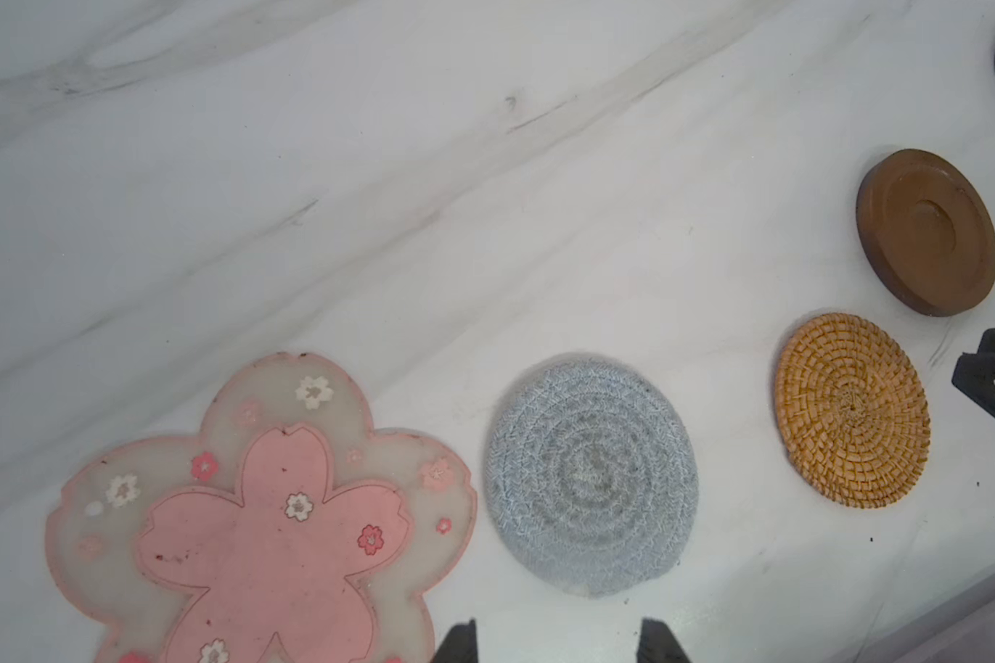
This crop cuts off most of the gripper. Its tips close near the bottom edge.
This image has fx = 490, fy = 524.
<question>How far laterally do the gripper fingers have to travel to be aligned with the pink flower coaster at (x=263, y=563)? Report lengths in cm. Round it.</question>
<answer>12 cm to the left</answer>
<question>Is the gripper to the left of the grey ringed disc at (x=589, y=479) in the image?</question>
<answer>yep</answer>
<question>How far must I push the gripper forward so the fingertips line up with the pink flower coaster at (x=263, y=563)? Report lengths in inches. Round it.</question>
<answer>3 in</answer>
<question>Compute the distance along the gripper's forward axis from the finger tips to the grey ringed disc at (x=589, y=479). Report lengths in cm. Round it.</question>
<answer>13 cm</answer>
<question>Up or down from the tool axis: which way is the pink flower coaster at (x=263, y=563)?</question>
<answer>down</answer>
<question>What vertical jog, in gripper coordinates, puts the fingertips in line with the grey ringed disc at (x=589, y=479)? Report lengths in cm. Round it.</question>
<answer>6 cm down</answer>
